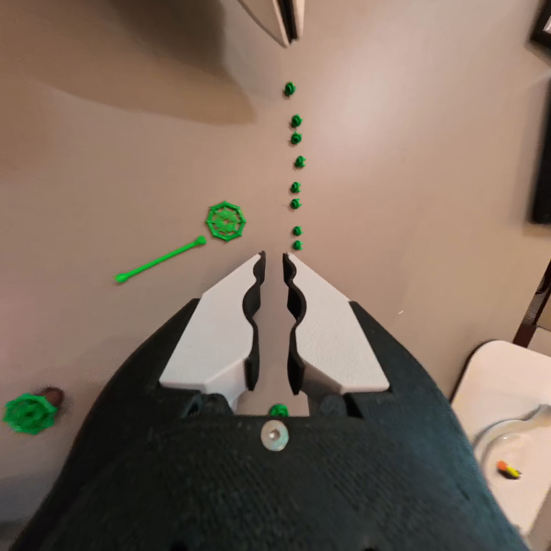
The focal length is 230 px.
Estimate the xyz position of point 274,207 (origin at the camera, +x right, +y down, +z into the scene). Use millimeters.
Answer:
(-1, -53, 180)

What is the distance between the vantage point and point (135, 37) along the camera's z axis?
0.496 ft

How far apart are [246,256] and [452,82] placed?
218 mm

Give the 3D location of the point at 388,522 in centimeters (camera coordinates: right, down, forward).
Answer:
(1.9, 4.2, 3.9)

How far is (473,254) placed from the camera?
0.212 meters

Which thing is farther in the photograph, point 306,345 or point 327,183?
point 327,183

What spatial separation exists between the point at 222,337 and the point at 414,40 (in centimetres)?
25.8

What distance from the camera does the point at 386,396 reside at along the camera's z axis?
6.1 centimetres

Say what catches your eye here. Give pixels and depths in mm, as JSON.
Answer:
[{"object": "grey table", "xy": [402, 149], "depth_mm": 189}]

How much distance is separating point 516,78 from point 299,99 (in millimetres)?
190

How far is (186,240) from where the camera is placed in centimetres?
17.4

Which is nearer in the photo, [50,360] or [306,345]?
[306,345]

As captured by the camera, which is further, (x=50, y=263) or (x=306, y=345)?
(x=50, y=263)

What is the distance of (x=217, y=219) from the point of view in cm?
17.2

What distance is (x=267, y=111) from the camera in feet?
0.557

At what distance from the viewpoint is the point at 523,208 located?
0.213 m

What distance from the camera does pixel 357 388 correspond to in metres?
0.063

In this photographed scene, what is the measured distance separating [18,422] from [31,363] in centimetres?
3.7
